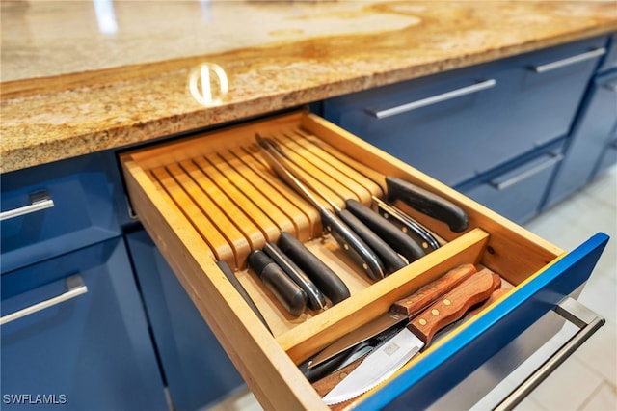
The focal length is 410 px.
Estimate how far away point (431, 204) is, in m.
0.54
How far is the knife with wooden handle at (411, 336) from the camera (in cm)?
39.7
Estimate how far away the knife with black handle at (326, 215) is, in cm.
51.9
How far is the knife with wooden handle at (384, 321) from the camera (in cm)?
43.0
